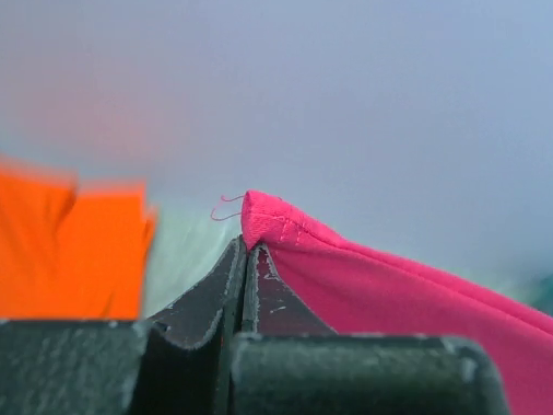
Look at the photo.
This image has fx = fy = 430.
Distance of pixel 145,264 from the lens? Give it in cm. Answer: approximately 57.3 centimeters
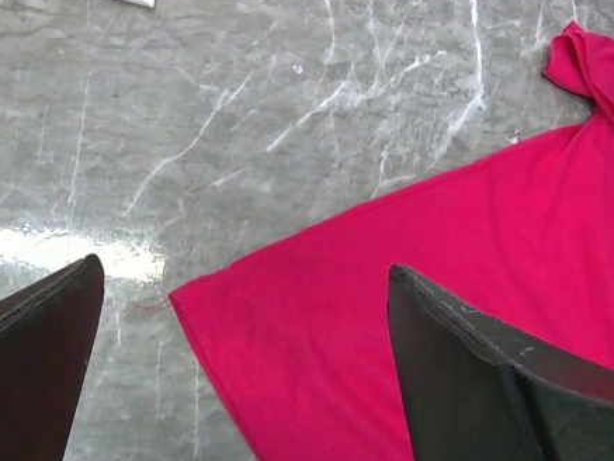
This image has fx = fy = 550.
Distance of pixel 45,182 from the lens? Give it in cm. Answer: approximately 32.5 centimeters
